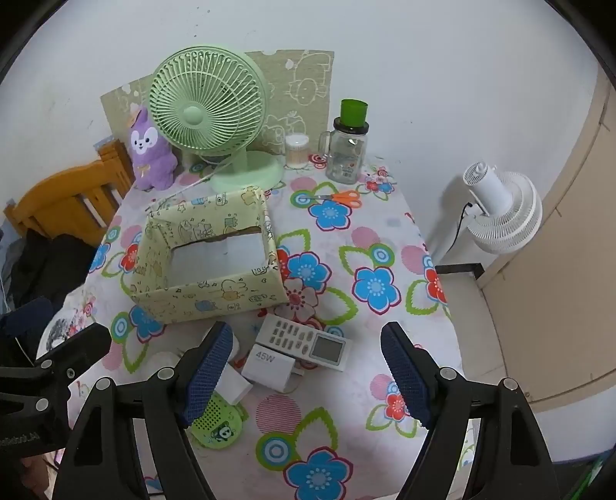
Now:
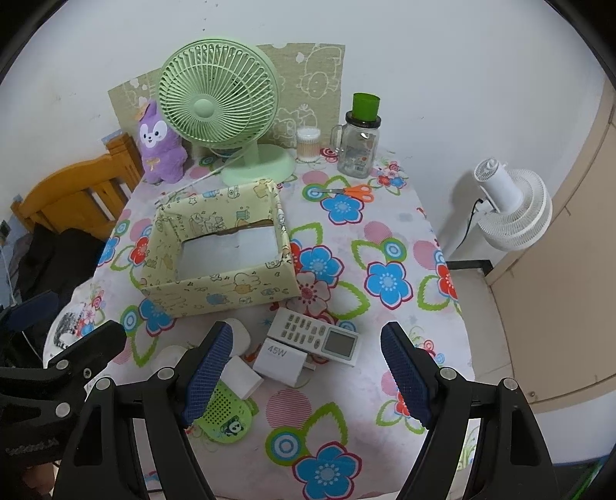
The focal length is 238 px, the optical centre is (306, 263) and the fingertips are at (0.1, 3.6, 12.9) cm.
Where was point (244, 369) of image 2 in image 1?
[233, 375]
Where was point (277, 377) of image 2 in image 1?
[266, 382]
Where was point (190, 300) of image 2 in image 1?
[179, 307]
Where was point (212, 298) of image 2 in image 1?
[200, 304]
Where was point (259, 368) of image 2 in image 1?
[247, 374]
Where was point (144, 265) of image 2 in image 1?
[134, 272]
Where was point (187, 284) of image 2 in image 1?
[175, 291]
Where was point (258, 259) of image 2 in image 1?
[246, 265]
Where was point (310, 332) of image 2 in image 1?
[298, 337]
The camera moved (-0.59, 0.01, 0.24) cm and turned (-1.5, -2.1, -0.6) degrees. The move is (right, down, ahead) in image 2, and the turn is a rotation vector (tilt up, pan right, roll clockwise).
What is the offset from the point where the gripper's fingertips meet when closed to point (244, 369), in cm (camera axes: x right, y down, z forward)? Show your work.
Match in image 1: (233, 375)
Lens distortion: too large to triangulate
Estimated depth: about 26.7 cm
Right of the camera: about -7.7 cm
Down from the camera: about 13.2 cm
Offset = (right, down, depth) - fingertips = (-7.7, 13.2, 26.7) - (0.1, 3.6, 12.9) = (-7.8, 9.6, 13.8) cm
Would the fingertips close on that exact spot? no
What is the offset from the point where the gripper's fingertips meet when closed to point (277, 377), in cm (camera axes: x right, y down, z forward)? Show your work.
Match in image 1: (266, 382)
Lens distortion: too large to triangulate
Estimated depth: about 26.4 cm
Right of the camera: about -3.5 cm
Down from the camera: about 13.9 cm
Offset = (right, down, depth) - fingertips = (-3.5, 13.9, 26.4) - (0.1, 3.6, 12.9) = (-3.6, 10.3, 13.5) cm
Would the fingertips close on that exact spot? no
